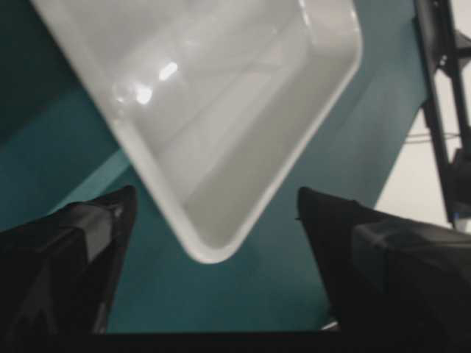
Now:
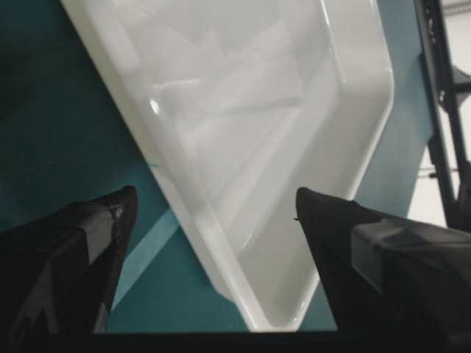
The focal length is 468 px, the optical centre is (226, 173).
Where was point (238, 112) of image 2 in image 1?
[194, 69]
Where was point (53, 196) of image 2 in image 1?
[13, 130]
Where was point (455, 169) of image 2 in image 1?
[456, 134]
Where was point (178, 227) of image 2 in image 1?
[129, 166]
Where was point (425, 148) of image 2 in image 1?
[419, 113]
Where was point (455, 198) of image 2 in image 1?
[450, 162]
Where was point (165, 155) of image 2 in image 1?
[99, 98]
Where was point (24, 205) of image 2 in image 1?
out of view
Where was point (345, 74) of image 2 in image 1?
[316, 36]
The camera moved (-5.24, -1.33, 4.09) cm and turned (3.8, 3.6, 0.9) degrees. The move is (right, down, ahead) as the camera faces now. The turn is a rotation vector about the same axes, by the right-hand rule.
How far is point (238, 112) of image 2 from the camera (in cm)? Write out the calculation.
Match in image 1: (194, 69)
Lens distortion: small
Without the rotation = (194, 69) rotated by (-3.8, -3.6, -0.9) degrees = (163, 101)
Parallax in x = 163 - 238 = -75 px
Pixels from centre = 163 - 226 = -63 px
Depth = (focal length * move right - pixels from centre * move ahead) / parallax = (468 * (-5.24) - (-63) * 4.09) / (-75) = (-2452.32 - (-257.67)) / (-75) = -2194.65 / (-75) = 29.3 cm
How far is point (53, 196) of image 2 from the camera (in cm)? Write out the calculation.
Match in image 1: (13, 130)
Lens distortion: small
Without the rotation = (13, 130) rotated by (-3.8, -3.6, -0.9) degrees = (-23, 164)
Parallax in x = -23 - 53 = -76 px
Pixels from centre = -23 - 226 = -249 px
Depth = (focal length * move right - pixels from centre * move ahead) / parallax = (468 * (-5.24) - (-249) * 4.09) / (-76) = (-2452.32 - (-1018.41)) / (-76) = -1433.91 / (-76) = 18.9 cm
